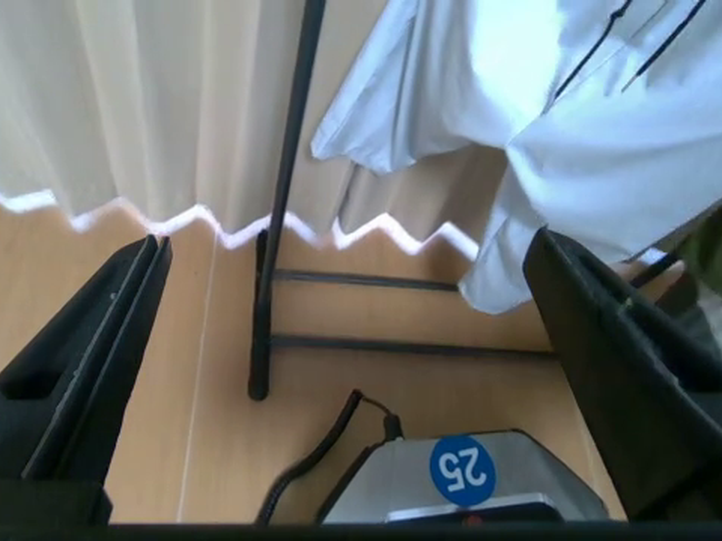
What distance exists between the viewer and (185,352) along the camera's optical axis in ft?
3.49

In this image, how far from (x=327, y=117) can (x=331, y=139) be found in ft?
0.14

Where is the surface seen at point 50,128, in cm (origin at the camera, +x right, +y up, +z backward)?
(-64.2, 29.5, -95.8)

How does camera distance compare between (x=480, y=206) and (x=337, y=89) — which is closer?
(x=337, y=89)

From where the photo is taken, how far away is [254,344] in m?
1.08

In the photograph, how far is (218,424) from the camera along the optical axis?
101.2 centimetres

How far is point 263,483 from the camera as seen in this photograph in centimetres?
97.9

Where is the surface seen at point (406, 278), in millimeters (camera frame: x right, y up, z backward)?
(116, -20, -1266)

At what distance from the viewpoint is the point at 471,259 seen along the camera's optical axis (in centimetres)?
134.6

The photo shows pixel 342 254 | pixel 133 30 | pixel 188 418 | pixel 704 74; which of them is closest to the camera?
pixel 704 74

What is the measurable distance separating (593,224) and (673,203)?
0.292 ft

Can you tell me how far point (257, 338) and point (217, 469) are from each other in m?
0.28

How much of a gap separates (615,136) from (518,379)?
2.454 feet

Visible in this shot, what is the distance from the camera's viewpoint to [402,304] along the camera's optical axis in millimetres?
1234

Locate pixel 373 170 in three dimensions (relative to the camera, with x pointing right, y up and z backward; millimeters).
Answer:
(27, 214, -1053)

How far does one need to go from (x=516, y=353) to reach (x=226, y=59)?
0.90 meters

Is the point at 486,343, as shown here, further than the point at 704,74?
Yes

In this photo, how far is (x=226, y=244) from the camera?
1.20 meters

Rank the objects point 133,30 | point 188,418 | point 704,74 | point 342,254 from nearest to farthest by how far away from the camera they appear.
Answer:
point 704,74 → point 133,30 → point 188,418 → point 342,254

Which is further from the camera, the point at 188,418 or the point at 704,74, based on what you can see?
the point at 188,418

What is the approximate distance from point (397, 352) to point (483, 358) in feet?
0.68

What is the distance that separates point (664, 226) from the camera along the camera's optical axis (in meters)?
0.61

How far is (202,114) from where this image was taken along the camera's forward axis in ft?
3.27
